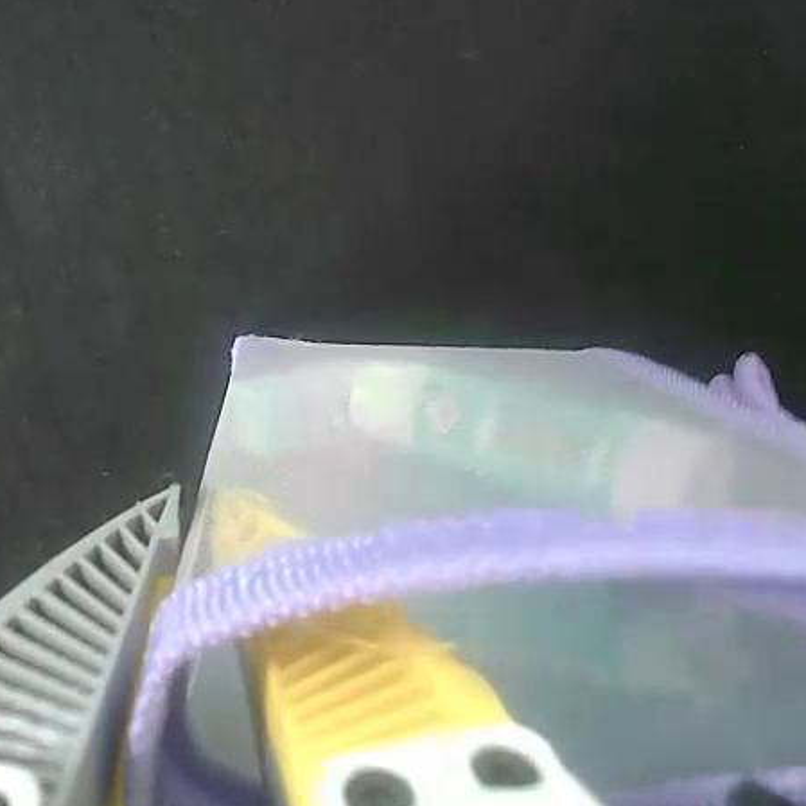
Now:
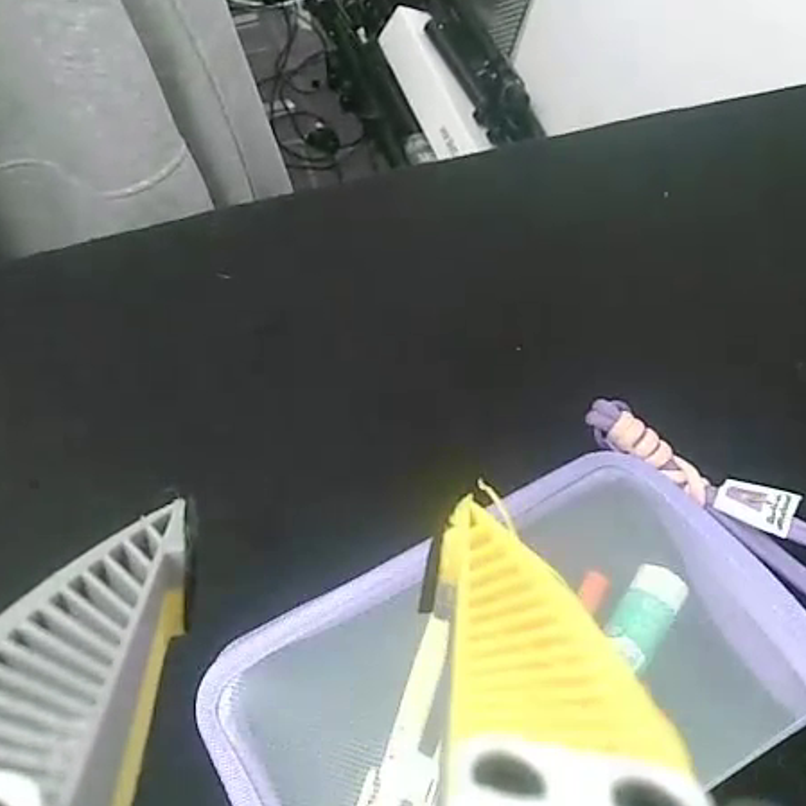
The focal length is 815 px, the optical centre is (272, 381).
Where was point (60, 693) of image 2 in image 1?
on the gripper
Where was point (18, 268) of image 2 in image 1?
out of view
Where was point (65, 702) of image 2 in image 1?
on the gripper
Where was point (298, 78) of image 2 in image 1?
out of view
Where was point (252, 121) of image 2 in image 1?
out of view
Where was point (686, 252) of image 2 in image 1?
out of view
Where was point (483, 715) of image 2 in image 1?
on the gripper
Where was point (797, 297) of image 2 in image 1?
out of view
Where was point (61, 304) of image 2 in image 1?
out of view
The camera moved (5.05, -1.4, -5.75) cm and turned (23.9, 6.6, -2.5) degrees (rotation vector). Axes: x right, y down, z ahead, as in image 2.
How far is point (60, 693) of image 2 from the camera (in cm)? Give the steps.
In image 1: it moves with the camera, so can't triangulate
Estimated depth ≈ 8.7 cm
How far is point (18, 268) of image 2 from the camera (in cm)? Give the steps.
In image 1: out of view, so can't triangulate
Estimated depth ≈ 42.6 cm
